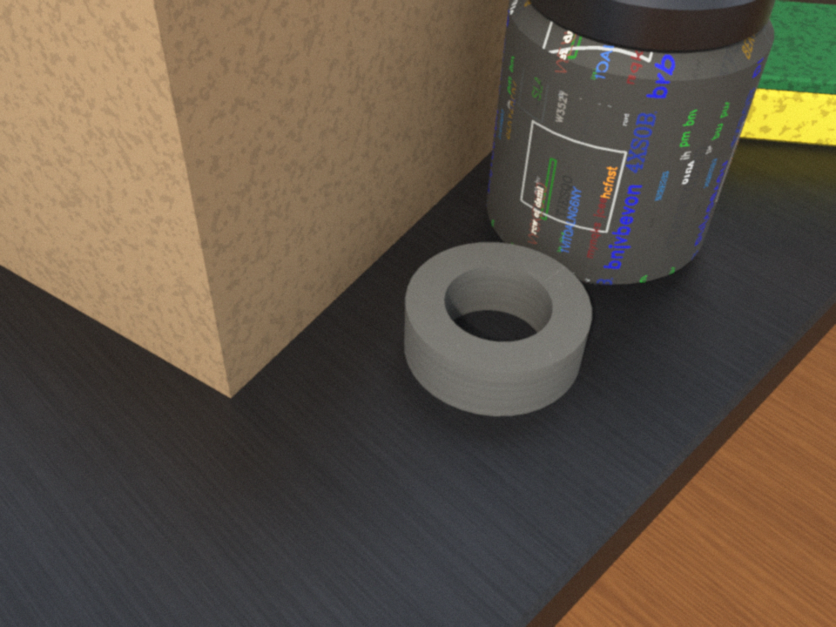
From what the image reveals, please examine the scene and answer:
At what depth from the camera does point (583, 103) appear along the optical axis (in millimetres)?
235

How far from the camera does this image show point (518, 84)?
251 mm

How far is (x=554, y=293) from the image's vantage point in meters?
0.253

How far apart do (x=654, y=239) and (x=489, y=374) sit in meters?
0.075

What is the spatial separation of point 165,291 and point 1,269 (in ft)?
0.288

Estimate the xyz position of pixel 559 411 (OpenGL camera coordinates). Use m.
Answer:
(0.041, -0.028, -0.246)

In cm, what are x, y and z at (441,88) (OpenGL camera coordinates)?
(0.8, 7.4, -27.9)

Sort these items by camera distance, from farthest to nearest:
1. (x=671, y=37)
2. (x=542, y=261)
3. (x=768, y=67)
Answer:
(x=768, y=67), (x=542, y=261), (x=671, y=37)

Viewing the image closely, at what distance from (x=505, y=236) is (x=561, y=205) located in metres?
0.031

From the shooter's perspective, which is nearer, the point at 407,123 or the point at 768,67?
the point at 407,123

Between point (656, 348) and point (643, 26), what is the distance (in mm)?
98

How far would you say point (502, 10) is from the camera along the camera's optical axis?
0.967 ft

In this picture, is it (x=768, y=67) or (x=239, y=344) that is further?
(x=768, y=67)

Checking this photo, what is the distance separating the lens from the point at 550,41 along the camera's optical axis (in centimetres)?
23.4

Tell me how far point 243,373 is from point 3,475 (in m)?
0.068

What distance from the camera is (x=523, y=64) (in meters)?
0.245

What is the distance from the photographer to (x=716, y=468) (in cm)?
112.7

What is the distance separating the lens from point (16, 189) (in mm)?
242

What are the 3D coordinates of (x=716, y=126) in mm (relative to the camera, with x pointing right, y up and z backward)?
(85, 53, -240)

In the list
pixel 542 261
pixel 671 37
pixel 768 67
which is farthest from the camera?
pixel 768 67

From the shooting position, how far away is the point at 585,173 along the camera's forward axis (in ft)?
0.818

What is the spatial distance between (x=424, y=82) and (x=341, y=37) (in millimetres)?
53

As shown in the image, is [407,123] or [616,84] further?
[407,123]
